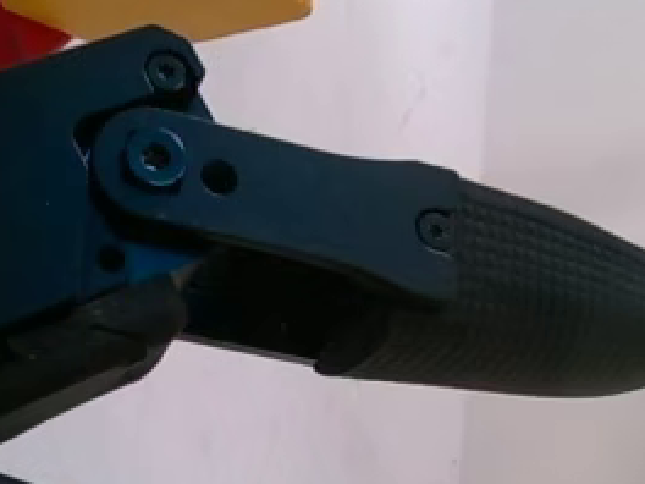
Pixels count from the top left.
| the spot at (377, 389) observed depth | 50.8 cm |
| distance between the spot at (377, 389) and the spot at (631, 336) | 40.5 cm |
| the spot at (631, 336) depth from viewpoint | 10.8 cm |
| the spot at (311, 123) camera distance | 45.0 cm |
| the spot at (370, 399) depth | 49.3 cm |
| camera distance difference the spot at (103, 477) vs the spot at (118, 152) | 18.6 cm |
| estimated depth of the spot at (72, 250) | 8.5 cm |
